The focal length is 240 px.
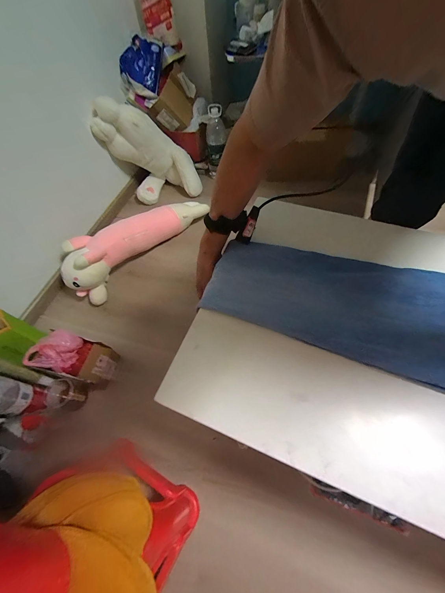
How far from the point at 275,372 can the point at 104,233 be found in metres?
0.865

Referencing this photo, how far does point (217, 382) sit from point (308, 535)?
577 mm

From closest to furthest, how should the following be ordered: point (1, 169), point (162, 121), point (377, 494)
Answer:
point (377, 494) < point (1, 169) < point (162, 121)

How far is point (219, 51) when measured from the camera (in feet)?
4.109

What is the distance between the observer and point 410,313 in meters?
0.391

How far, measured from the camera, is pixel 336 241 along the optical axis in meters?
0.541

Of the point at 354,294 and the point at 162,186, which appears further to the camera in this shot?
the point at 162,186

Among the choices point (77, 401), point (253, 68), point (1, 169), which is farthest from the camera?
point (253, 68)

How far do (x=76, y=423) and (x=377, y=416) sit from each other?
2.685 feet

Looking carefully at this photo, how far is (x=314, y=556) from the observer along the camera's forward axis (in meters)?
0.595

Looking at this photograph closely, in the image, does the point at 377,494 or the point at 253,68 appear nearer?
the point at 377,494

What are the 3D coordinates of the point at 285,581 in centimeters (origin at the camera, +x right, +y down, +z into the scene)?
(15.2, 68.6, 58.0)

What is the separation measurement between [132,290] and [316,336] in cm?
81.7

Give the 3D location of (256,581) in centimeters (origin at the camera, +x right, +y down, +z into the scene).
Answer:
(8.2, 68.9, 58.2)

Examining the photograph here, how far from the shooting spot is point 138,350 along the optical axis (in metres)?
0.894

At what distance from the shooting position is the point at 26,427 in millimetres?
664

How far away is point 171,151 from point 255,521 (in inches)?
59.48

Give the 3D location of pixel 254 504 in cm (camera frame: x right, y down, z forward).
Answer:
(8.6, 56.2, 65.2)

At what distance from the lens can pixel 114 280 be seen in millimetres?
1047

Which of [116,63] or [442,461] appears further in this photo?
[116,63]

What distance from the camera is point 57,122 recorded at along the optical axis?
1.004 metres

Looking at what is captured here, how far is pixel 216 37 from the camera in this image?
1.203m

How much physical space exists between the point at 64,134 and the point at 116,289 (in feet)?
2.271
